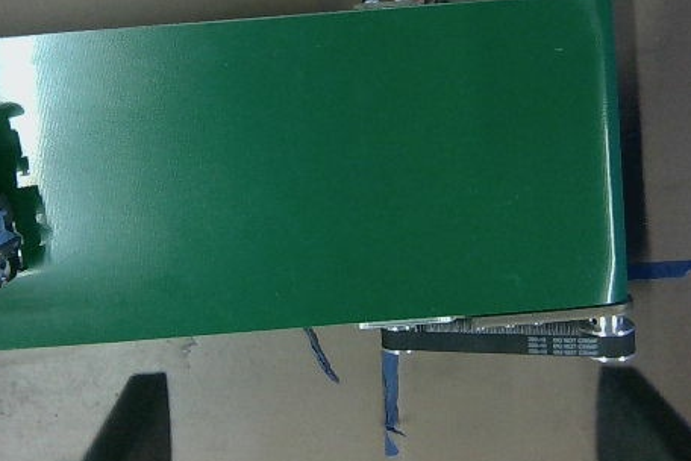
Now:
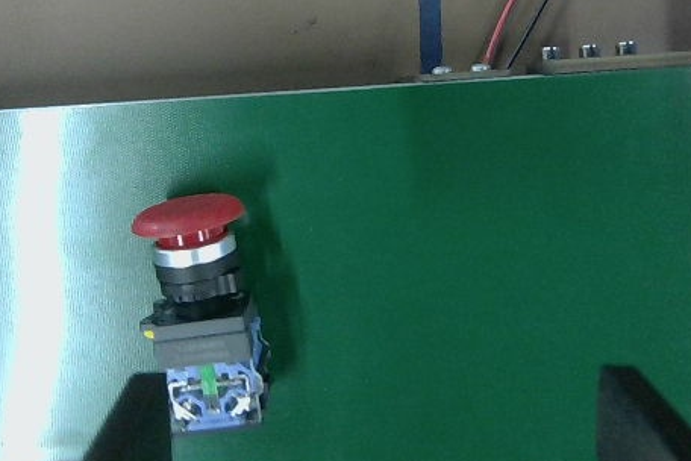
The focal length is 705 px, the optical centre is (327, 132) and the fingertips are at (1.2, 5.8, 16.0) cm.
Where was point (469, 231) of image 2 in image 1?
[388, 127]
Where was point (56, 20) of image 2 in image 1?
out of view
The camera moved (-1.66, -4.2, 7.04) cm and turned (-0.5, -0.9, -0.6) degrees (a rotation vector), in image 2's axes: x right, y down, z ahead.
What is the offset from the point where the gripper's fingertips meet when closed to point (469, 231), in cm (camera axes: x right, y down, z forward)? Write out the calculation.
Match in image 1: (388, 127)
Lens distortion: small
With the camera's turn undone = (388, 127) rotated by (0.5, 0.9, 0.6) degrees = (399, 122)
Shift in y = 122 - 231 = -109 px
Pixels from centre = 122 - 132 = -10 px
Depth = (focal length * move down - pixels from centre * move ahead) / shift = (705 * (-4.2) - (-10) * 7.04) / (-109) = (-2961 - (-70.4)) / (-109) = -2890.6 / (-109) = 26.5 cm
Right of the camera = (x - centre x) * depth / focal length = (469 - 327) * 26.5 / 705 = 5.3 cm
Down from the camera = (y - centre y) * depth / focal length = (231 - 132) * 26.5 / 705 = 3.7 cm
From the fingertips = (right, down, depth) - fingertips = (5.3, 3.7, 26.5) - (1.2, 5.8, 16.0) = (4.1, -2.1, 10.5) cm
Is that point where the fingertips would close? no
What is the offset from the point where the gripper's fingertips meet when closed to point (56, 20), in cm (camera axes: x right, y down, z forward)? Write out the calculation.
Match in image 1: out of view, so can't triangulate
Estimated depth ≈ 33.2 cm
Right of the camera = (x - centre x) * depth / focal length = (56 - 327) * 33.2 / 705 = -12.8 cm
Down from the camera = (y - centre y) * depth / focal length = (20 - 132) * 33.2 / 705 = -5.3 cm
From the fingertips = (right, down, depth) - fingertips = (-12.8, -5.3, 33.2) - (1.2, 5.8, 16.0) = (-14.0, -11.1, 17.2) cm
Is that point where the fingertips would close? no
